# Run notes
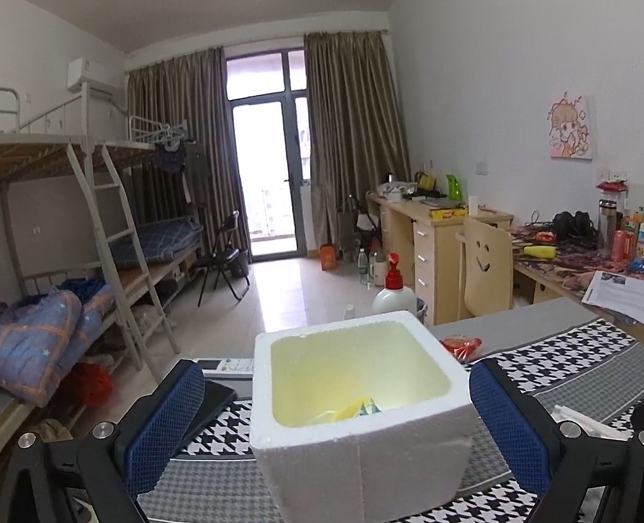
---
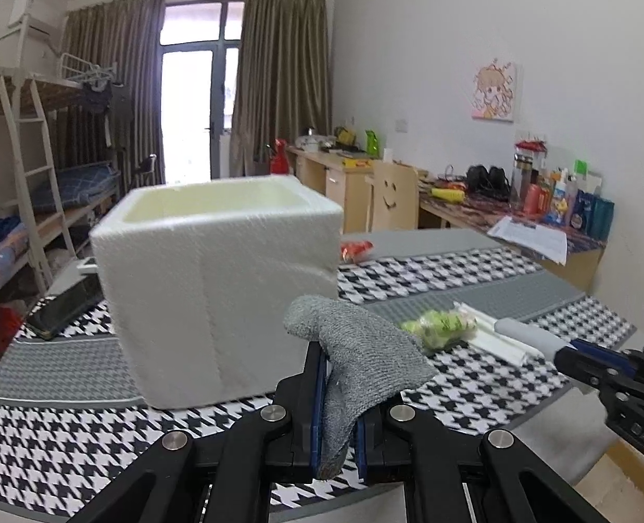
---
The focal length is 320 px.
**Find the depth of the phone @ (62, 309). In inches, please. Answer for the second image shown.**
13.1

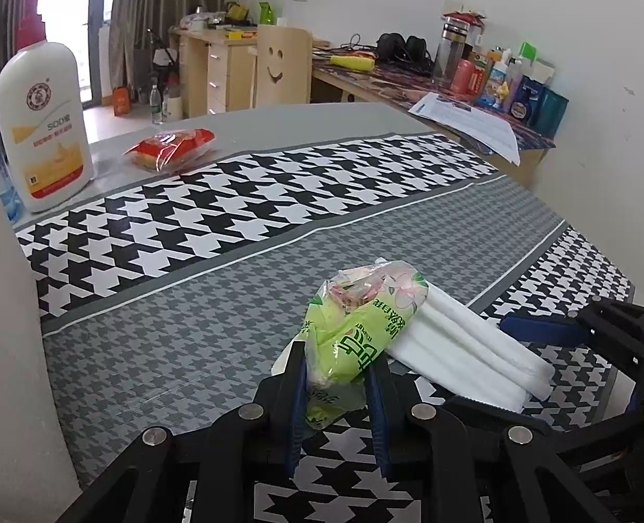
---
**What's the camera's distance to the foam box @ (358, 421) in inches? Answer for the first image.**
7.9

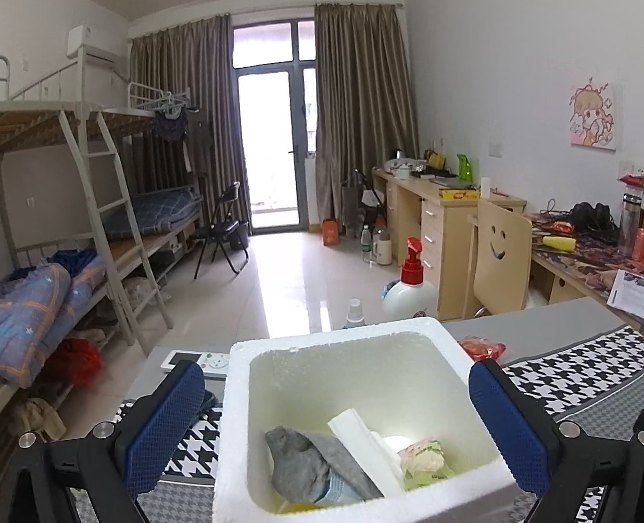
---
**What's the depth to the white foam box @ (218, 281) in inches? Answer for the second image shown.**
8.1

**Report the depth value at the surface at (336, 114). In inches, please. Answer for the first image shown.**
131.9

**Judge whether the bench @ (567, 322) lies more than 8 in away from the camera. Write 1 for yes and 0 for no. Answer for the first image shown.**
1

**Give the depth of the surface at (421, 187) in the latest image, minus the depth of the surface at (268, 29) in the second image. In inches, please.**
-32.5

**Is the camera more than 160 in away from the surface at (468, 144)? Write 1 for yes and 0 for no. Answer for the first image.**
0

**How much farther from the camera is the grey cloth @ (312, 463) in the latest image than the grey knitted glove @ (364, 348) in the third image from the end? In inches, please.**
4.3

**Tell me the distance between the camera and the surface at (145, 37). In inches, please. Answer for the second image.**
98.7

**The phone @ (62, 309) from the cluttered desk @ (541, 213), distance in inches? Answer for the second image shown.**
54.5

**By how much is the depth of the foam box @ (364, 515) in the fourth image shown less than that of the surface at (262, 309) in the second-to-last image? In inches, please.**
2.4

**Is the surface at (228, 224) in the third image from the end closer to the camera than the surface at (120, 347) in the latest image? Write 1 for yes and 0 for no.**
1

